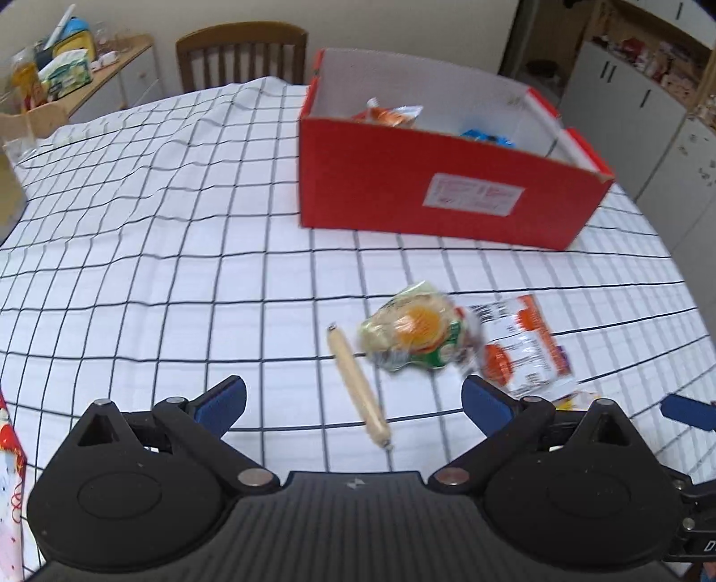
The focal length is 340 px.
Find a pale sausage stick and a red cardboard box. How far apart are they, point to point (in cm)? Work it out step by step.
Pale sausage stick: pixel (358, 387), depth ≈ 20.5 cm
Red cardboard box: pixel (447, 188), depth ≈ 24.4 cm
Difference in the image plane ≈ 15.7 cm
Depth difference = 24.4 - 20.5 = 3.9 cm
Straight-line distance = √(difference in the image plane² + depth difference²) = √(15.7² + 3.9²) = 16.2 cm
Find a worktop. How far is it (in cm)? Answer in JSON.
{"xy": [156, 233], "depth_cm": 26.5}
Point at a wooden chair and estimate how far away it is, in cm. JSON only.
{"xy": [241, 53], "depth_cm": 84.4}
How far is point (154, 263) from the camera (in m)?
0.25
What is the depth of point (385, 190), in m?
0.25
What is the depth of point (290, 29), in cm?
74.1
